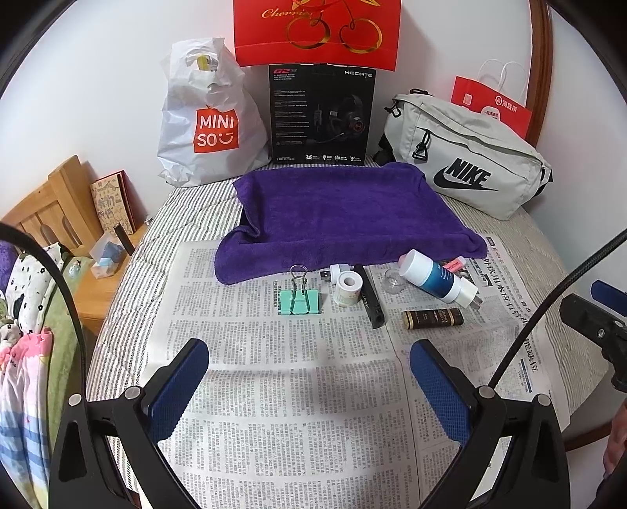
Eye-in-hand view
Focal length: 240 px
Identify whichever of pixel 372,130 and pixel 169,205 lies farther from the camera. pixel 372,130
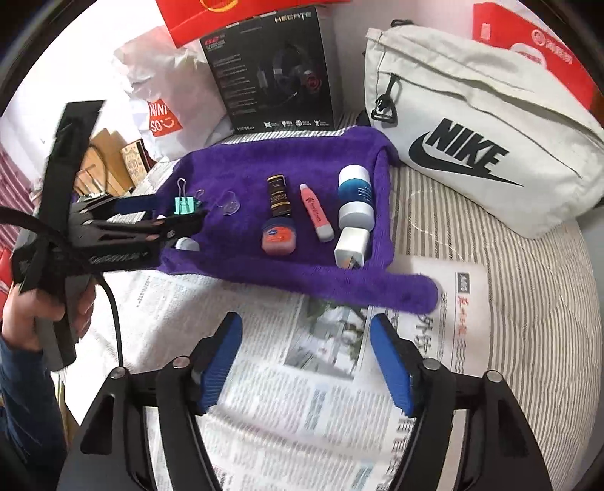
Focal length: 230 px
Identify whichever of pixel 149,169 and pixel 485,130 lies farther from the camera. pixel 149,169
